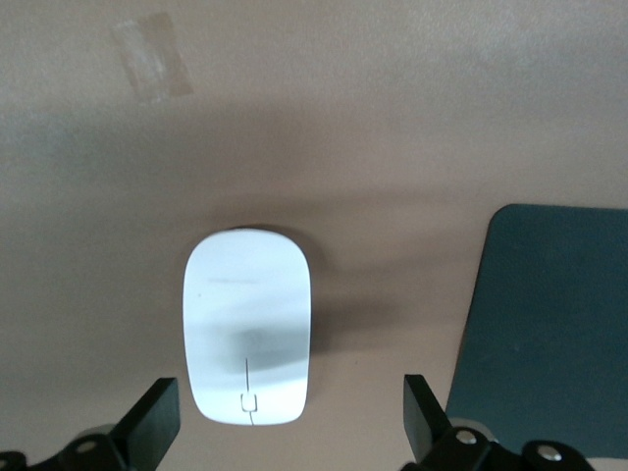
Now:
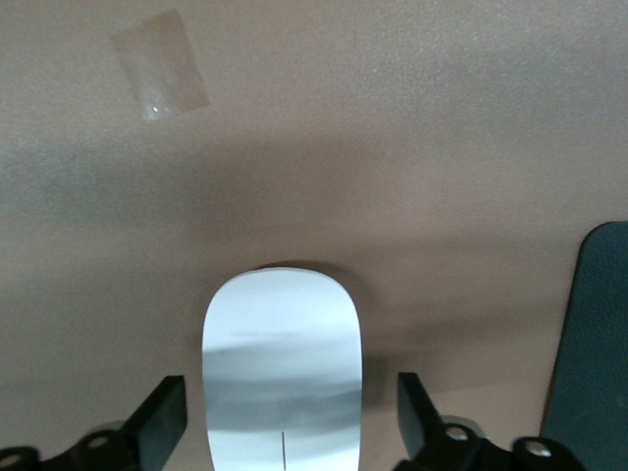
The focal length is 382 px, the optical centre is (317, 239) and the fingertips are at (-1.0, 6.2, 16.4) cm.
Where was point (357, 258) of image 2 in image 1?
[312, 223]
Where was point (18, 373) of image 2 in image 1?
[26, 310]
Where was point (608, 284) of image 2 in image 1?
[510, 253]
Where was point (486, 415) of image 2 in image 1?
[412, 358]
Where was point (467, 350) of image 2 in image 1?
[398, 304]
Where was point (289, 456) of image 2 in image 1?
[251, 381]
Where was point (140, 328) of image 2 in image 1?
[132, 275]
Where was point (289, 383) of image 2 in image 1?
[252, 322]
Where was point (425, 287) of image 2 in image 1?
[365, 250]
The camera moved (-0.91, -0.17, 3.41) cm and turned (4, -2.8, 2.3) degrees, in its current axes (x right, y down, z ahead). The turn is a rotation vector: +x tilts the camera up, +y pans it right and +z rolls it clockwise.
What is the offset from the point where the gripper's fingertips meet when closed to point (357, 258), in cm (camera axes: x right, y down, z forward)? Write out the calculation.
Same point in image 1: (312, 223)
Lens distortion: small
Corrected for the turn = (312, 223) rotated by (-4, 2.8, -2.3) degrees = (331, 250)
Parallax in x = 331 - 357 = -26 px
Pixels from centre = 331 - 317 = 14 px
Depth = (focal length × move right - pixels from centre × move ahead) / parallax = (382 × (-0.91) - 14 × 3.41) / (-26) = (-347.62 - 47.74) / (-26) = -395.36 / (-26) = 15.2 cm
Right of the camera = (x - centre x) × depth / focal length = (357 - 317) × 15.2 / 382 = 1.6 cm
Down from the camera = (y - centre y) × depth / focal length = (258 - 239) × 15.2 / 382 = 0.8 cm
Offset = (right, down, depth) - fingertips = (1.6, 0.8, 15.2) - (-1.0, 6.2, 16.4) = (2.6, -5.4, -1.2) cm
Between the fingers? no
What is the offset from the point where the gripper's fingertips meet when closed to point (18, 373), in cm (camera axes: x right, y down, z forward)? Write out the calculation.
Same point in image 1: (26, 310)
Lens distortion: small
Corrected for the turn = (26, 310) rotated by (-4, 2.8, -2.3) degrees = (54, 346)
Parallax in x = 54 - 18 = 36 px
Pixels from centre = 54 - 317 = -263 px
Depth = (focal length × move right - pixels from centre × move ahead) / parallax = (382 × (-0.91) - (-263) × 3.41) / 36 = (-347.62 - (-896.83)) / 36 = 549.21 / 36 = 15.3 cm
Right of the camera = (x - centre x) × depth / focal length = (18 - 317) × 15.3 / 382 = -12.0 cm
Down from the camera = (y - centre y) × depth / focal length = (373 - 239) × 15.3 / 382 = 5.4 cm
Offset = (right, down, depth) - fingertips = (-12.0, 5.4, 15.3) - (-1.0, 6.2, 16.4) = (-11.0, -0.8, -1.1) cm
Between the fingers? no
